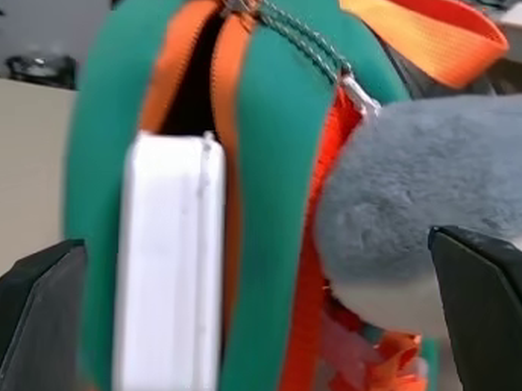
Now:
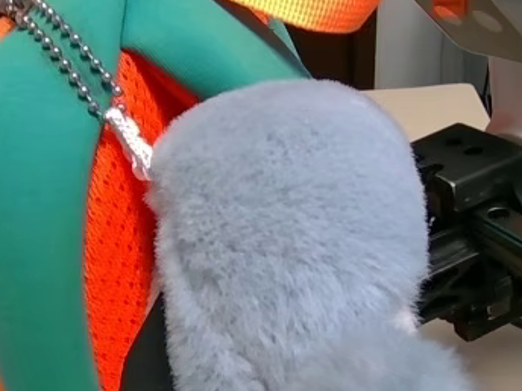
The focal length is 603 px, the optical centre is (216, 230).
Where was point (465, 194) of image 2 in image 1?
hidden
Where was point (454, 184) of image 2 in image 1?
hidden
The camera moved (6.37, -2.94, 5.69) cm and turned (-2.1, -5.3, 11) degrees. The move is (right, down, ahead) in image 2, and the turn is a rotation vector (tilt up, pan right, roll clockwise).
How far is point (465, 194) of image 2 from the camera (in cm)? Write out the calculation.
Same point in image 1: hidden, so can't triangulate
Depth by eye ≈ 18.6 cm
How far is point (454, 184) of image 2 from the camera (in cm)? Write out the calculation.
Same point in image 1: hidden, so can't triangulate
Depth by eye ≈ 18.5 cm
